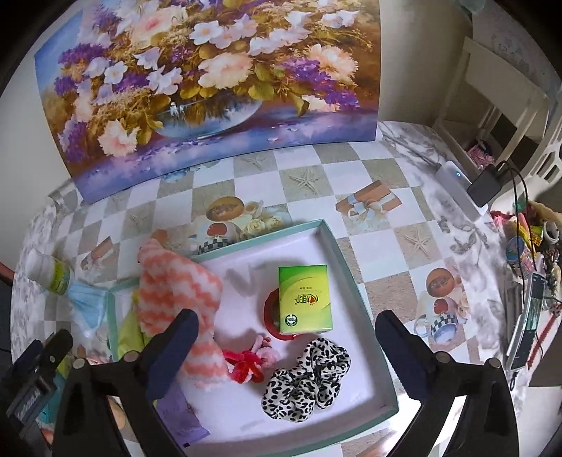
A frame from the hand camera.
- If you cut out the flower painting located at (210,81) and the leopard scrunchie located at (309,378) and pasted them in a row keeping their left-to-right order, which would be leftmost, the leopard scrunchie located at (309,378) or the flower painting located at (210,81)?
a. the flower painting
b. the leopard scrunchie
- a
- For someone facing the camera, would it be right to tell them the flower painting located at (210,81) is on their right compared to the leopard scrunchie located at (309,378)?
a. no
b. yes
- b
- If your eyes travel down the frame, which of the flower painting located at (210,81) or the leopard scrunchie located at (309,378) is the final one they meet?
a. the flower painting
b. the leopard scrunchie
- b
